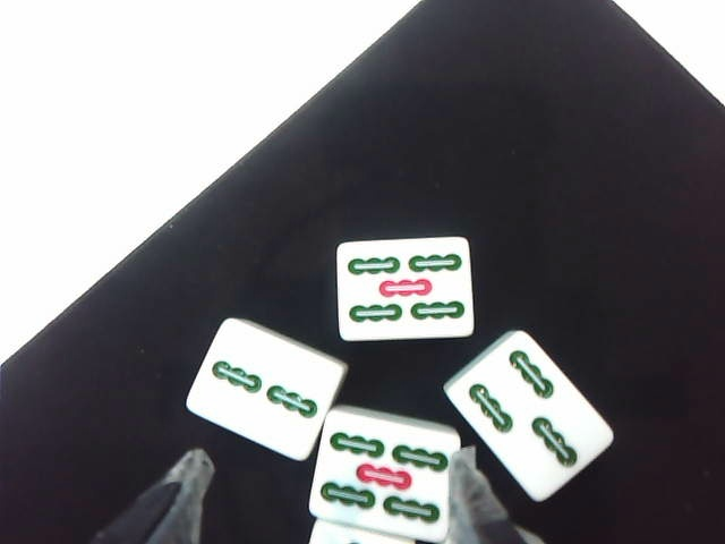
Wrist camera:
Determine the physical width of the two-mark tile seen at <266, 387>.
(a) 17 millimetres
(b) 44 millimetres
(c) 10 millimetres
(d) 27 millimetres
(b) 44 millimetres
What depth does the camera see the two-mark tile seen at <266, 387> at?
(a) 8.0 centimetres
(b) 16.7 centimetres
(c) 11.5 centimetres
(b) 16.7 centimetres
